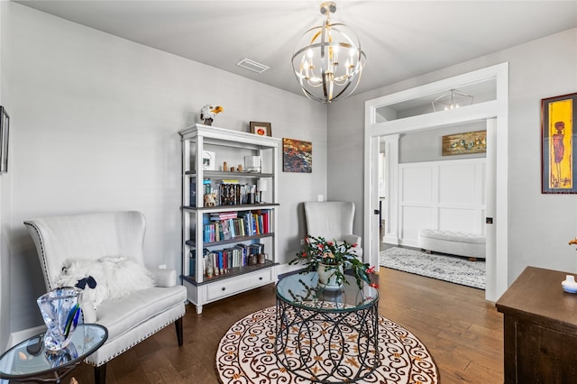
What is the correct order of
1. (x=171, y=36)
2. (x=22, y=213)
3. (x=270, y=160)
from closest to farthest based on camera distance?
(x=22, y=213)
(x=171, y=36)
(x=270, y=160)

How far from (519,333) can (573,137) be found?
8.22 feet

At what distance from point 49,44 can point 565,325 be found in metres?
3.93

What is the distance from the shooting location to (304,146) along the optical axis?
449 cm

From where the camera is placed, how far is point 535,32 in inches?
106

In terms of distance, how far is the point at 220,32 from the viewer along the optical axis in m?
2.68

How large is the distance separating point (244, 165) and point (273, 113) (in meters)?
0.98

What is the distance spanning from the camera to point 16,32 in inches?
88.7

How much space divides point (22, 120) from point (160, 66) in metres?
1.34

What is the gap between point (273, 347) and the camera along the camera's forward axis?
219 centimetres

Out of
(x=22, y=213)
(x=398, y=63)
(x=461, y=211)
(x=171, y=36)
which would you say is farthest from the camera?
(x=461, y=211)

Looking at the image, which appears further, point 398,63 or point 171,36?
point 398,63

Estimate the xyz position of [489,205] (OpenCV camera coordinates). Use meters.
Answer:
(2.32, 0.15, 3.16)

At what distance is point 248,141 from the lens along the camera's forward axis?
334 centimetres

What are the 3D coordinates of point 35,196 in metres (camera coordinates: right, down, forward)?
(-2.14, 0.03, 2.32)

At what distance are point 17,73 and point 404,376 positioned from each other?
3.77 metres

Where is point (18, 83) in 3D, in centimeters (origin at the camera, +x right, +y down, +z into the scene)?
(-222, -89, 226)

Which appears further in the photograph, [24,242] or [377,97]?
[377,97]

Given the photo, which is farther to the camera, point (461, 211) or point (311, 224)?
point (461, 211)

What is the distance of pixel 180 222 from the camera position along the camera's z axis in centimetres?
318

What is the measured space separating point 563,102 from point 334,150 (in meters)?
2.81

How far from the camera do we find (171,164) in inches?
123

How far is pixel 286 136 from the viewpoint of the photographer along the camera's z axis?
4.28 metres
